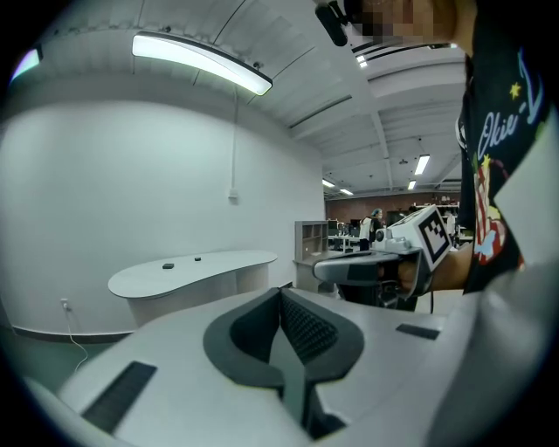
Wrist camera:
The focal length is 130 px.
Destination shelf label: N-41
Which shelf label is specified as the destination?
Shelf label N-41
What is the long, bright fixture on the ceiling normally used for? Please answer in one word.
Lighting
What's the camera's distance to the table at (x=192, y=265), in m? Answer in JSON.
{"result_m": 0.81}
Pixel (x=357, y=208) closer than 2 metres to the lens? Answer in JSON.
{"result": false}
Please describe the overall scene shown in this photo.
The photo is a wide-angle view of an indoor workspace with pale walls and a white ceiling. A dark gripper is in the foreground, with a white table with a curved outline beyond it on the left. On the right, a person in a dark printed shirt stands close to the camera near a device bearing a black-and-white square marker, with more of the room visible behind.
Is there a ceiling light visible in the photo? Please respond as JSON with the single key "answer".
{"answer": "yes"}
